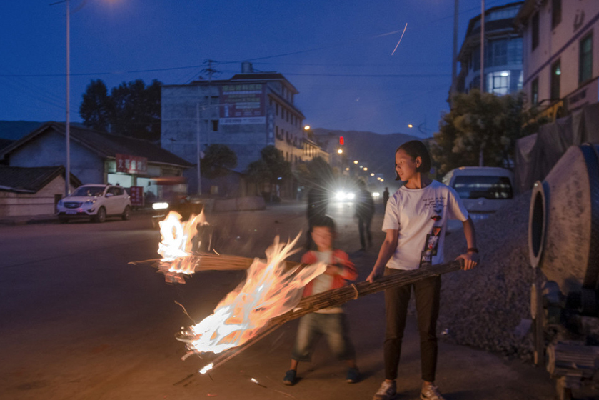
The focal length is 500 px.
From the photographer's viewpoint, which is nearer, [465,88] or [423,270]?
[423,270]

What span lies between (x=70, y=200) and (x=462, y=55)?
4257 cm

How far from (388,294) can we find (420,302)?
0.24 metres

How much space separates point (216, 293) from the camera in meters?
7.80

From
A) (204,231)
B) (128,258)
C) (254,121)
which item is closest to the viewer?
(128,258)

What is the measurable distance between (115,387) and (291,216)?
25.2m

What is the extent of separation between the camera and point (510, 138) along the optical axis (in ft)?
72.7

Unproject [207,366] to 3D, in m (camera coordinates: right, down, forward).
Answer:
(-0.76, 1.38, 4.18)

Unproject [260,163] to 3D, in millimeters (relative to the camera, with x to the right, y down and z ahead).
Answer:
(-4566, -4273, 59687)

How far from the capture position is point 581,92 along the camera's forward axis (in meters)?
18.7

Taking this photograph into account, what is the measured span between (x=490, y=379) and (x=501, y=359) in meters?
0.54

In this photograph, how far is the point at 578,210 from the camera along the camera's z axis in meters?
4.42

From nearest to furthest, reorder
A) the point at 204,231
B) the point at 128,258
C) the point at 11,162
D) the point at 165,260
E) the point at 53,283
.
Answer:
1. the point at 165,260
2. the point at 53,283
3. the point at 128,258
4. the point at 204,231
5. the point at 11,162

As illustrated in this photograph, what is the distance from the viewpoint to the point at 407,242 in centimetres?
382

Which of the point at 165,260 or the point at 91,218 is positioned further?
the point at 91,218

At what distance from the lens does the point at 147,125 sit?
72.3 m

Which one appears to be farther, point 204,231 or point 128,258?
point 204,231

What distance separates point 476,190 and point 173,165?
122 ft

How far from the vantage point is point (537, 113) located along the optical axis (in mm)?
23133

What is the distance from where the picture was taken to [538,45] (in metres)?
25.3

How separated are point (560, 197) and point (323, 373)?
2803 mm

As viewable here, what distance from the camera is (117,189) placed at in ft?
85.2

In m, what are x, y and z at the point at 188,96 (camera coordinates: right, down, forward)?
(-13.81, -12.97, 62.93)
